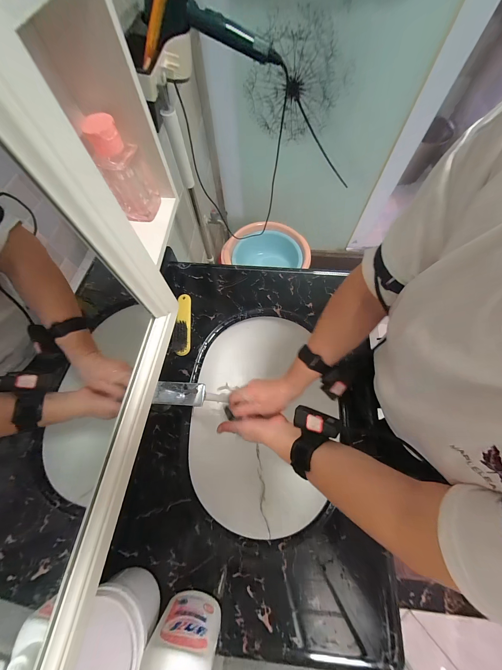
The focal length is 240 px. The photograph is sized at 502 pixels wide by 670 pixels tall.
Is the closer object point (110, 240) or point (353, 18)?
point (110, 240)

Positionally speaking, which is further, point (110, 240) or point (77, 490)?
point (77, 490)

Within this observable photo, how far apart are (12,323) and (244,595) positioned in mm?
663

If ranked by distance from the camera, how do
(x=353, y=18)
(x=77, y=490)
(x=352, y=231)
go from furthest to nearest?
(x=352, y=231) → (x=353, y=18) → (x=77, y=490)

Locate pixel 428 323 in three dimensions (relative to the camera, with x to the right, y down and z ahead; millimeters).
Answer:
(180, -12, 244)

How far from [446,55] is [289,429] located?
3.695 ft

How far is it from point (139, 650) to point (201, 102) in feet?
3.944

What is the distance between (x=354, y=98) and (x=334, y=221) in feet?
1.772

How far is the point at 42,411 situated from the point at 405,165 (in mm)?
1502

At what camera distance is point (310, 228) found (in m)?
1.358

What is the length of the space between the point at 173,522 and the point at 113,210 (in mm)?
529

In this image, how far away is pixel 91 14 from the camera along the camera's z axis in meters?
0.254

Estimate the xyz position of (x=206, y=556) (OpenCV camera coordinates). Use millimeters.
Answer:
(-81, 404, 439)

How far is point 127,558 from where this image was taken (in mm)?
435

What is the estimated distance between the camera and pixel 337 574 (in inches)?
16.71

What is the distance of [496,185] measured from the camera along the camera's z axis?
18.3 centimetres

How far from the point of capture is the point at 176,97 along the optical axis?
53.1 cm

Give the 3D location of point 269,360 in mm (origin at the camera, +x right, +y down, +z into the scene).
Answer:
(53, 71, 670)

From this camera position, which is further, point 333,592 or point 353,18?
point 353,18

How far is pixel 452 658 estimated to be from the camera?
96.6cm

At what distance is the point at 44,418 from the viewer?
0.418 meters

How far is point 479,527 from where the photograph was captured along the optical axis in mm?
191

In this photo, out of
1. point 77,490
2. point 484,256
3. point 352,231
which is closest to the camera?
point 484,256
